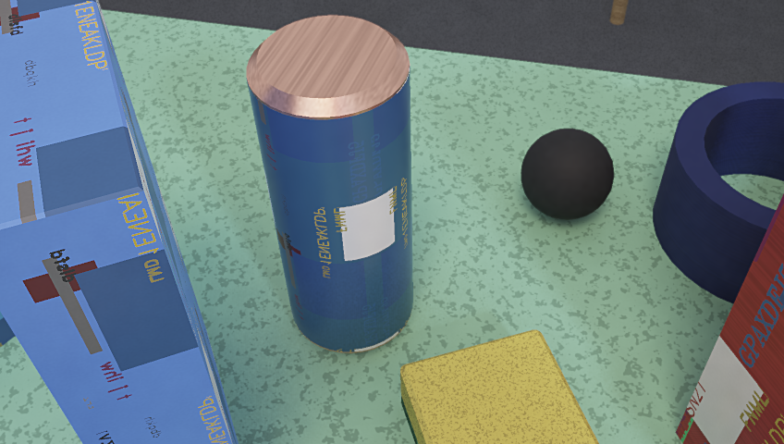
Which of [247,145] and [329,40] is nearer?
[329,40]

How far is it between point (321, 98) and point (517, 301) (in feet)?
0.507

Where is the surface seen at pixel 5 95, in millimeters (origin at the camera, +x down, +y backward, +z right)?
(-29, -187, -88)

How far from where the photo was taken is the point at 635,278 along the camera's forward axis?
0.368 meters

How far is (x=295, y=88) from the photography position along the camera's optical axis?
0.826 feet

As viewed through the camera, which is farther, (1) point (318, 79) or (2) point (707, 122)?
(2) point (707, 122)

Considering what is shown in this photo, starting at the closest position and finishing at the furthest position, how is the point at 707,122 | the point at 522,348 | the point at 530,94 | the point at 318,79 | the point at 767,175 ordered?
the point at 318,79, the point at 522,348, the point at 707,122, the point at 767,175, the point at 530,94

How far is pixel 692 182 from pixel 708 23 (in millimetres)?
1448

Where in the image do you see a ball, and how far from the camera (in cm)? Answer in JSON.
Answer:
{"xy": [567, 174], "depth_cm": 36.3}

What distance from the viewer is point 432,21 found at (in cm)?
167.5

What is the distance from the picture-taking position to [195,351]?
0.207 m

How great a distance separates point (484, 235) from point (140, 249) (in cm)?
23.3

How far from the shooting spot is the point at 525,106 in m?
0.452

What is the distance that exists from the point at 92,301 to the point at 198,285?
0.192 meters

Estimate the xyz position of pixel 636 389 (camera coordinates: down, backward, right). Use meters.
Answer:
(0.067, -0.329, 0.098)

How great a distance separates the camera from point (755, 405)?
0.260 metres

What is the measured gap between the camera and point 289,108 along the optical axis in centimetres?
25.0

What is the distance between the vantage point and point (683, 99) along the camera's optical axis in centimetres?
45.3
